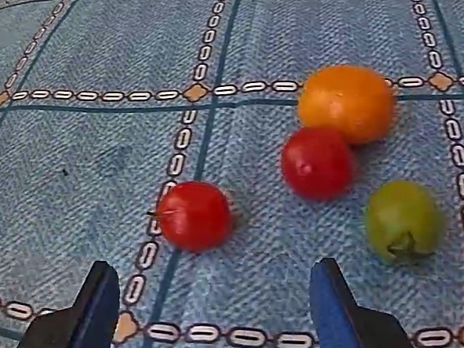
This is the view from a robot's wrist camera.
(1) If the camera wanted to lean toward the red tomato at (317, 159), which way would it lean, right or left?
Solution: right
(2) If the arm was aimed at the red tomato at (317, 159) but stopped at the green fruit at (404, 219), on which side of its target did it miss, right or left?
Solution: right
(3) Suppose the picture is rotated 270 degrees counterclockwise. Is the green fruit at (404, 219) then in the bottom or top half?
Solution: bottom
